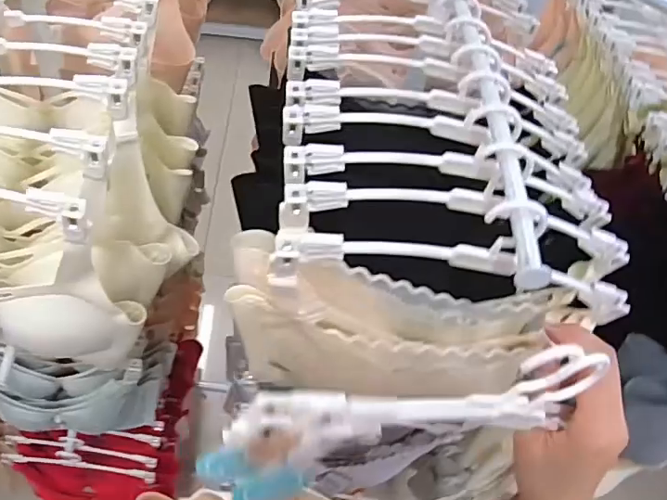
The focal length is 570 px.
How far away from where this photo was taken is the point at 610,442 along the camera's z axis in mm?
287

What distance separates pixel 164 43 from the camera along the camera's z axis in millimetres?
617

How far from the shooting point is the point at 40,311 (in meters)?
0.46

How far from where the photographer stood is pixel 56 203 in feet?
1.09

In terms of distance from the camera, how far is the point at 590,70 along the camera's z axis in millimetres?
673

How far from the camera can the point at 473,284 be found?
45.7 centimetres

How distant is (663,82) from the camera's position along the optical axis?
1.875 ft

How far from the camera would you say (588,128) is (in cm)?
67.4
